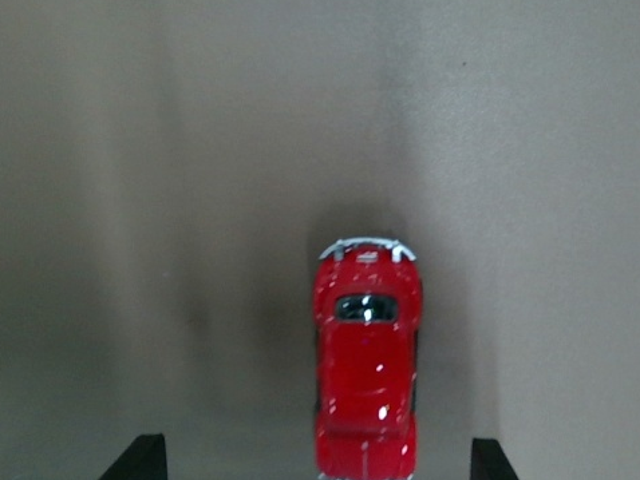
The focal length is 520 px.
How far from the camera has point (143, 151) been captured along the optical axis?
23.1 cm

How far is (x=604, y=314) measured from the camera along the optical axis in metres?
0.22

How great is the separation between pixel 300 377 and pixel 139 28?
16.6 centimetres

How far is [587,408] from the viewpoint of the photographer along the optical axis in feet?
0.75

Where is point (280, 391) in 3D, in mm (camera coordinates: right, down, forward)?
(-18, 71, 242)

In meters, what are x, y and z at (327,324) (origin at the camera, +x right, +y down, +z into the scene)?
(0.003, 0.034, 0.206)

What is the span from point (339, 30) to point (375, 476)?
18.6 centimetres

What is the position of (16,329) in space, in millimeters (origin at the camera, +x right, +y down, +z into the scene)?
(-142, 42, 251)

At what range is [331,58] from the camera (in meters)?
0.22

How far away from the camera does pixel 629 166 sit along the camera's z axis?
0.21 m

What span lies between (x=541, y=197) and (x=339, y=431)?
5.14 inches

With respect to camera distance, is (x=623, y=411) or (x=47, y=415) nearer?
(x=623, y=411)

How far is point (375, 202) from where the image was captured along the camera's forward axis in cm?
22.4

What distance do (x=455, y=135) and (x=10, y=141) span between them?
7.60 inches

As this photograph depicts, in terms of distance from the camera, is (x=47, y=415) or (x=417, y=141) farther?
(x=47, y=415)

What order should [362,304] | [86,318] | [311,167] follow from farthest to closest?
1. [86,318]
2. [311,167]
3. [362,304]

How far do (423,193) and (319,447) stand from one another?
11.7cm

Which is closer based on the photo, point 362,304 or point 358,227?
point 362,304

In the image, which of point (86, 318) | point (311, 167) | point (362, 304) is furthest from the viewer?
point (86, 318)

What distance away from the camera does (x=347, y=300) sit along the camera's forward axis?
0.671 feet

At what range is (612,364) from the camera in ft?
0.73

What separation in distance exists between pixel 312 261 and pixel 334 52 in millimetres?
88

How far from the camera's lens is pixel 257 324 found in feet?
0.78
